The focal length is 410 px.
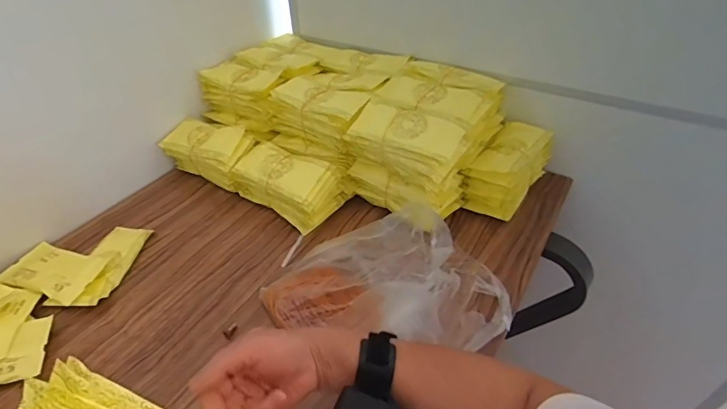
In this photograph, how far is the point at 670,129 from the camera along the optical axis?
29.53 inches

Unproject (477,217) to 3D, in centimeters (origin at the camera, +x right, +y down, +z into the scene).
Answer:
(19.5, 2.1, 72.1)

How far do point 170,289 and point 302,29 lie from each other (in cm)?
65.8

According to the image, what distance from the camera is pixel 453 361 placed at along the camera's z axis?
40.9 cm

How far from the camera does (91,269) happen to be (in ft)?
2.025

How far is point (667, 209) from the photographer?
102.3cm

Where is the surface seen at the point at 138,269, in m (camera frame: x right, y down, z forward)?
(-0.357, 0.103, 0.642)

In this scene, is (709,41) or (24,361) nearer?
(709,41)

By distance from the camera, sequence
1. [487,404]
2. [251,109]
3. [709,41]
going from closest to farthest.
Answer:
[487,404] < [709,41] < [251,109]

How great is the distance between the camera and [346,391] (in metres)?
0.378

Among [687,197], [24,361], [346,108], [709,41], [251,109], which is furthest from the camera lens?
[687,197]

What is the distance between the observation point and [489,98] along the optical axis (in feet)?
2.265

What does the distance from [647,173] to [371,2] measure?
0.710 m

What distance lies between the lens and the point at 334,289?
56.8 centimetres

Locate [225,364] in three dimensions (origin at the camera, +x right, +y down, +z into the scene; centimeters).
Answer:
(-12.2, 14.1, 36.1)

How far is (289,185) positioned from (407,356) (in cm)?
36.3

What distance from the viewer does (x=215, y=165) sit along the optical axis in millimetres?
736

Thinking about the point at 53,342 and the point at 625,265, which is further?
the point at 625,265

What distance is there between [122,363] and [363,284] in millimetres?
327

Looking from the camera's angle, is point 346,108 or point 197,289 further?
point 346,108

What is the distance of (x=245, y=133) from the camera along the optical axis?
0.765 m

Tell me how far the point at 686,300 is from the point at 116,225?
4.535 ft

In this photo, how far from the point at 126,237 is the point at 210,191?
169 mm
